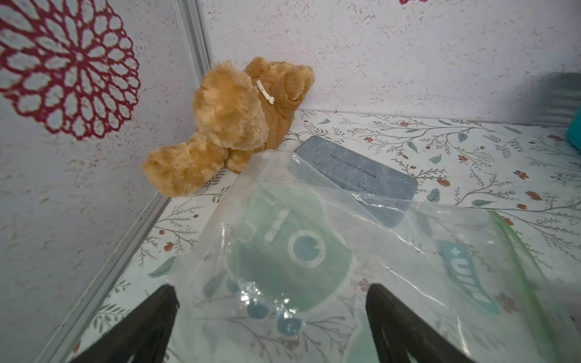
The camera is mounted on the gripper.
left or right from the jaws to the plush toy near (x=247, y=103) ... Left
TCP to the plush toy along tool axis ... 122 millimetres
